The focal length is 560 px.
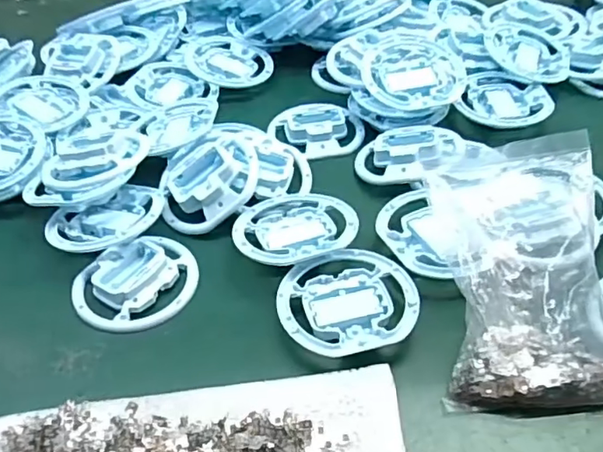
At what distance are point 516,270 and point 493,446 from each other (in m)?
0.127

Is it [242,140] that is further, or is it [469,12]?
[469,12]

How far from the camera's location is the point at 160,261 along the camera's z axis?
471 mm

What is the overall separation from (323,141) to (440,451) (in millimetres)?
351

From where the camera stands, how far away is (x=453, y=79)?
61.6 cm

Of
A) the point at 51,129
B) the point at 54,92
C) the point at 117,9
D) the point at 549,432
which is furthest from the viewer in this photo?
the point at 117,9

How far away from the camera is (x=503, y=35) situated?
72.8 cm

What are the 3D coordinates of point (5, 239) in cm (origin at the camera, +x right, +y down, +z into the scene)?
(-27.8, 1.4, 51.8)

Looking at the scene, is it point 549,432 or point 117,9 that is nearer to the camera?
point 549,432

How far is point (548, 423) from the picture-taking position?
0.375m

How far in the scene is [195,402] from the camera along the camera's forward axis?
0.376 m

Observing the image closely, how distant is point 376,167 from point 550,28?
1.154 feet

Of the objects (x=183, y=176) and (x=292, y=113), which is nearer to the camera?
(x=183, y=176)

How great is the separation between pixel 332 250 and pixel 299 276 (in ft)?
0.121

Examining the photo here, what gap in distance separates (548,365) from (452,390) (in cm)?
6.7

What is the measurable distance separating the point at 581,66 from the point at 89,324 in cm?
61.2

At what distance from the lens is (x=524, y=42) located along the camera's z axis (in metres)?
0.726

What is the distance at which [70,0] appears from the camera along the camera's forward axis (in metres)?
0.980

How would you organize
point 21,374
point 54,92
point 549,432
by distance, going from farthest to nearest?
point 54,92
point 21,374
point 549,432

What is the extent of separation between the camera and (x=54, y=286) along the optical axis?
18.62 inches

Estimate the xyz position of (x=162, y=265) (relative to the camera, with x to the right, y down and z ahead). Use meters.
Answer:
(-0.118, 0.035, 0.470)

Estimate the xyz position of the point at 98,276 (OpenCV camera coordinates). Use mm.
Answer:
(-170, 43, 461)

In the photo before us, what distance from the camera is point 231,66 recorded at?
0.728 m
